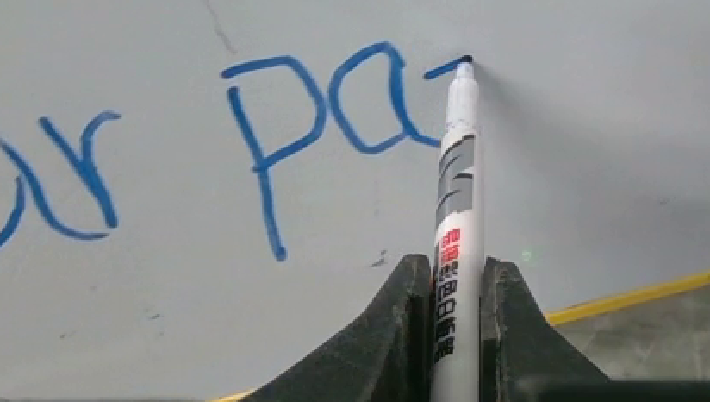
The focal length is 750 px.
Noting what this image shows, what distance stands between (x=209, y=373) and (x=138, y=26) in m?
0.125

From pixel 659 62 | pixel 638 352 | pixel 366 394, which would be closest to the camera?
pixel 366 394

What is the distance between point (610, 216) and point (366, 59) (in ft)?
0.313

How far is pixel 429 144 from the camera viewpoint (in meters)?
0.211

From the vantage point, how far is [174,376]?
0.872ft

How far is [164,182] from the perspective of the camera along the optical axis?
8.54 inches

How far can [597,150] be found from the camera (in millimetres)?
214

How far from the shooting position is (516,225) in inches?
9.08

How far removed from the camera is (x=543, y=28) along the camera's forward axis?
18.9 centimetres

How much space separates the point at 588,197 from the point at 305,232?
0.285 feet

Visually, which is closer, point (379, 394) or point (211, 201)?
point (379, 394)

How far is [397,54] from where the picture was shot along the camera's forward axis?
19.3 cm

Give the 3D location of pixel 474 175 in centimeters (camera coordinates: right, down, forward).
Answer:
(2.6, -0.6, 16.1)

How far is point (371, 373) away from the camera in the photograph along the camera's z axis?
0.306 ft

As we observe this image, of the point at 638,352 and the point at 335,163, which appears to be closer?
the point at 335,163

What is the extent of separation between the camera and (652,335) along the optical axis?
0.277 m

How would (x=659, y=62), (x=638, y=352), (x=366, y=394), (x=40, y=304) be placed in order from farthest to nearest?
(x=638, y=352) > (x=40, y=304) > (x=659, y=62) > (x=366, y=394)

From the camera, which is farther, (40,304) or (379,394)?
(40,304)

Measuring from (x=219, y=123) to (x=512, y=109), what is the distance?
0.258 ft

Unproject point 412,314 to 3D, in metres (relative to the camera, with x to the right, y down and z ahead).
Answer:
(0.009, 0.018, 0.119)

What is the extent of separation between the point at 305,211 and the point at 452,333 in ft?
0.353

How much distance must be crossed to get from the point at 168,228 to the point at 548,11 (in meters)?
0.123

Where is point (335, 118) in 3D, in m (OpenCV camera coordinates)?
(-0.005, -0.022, 0.205)
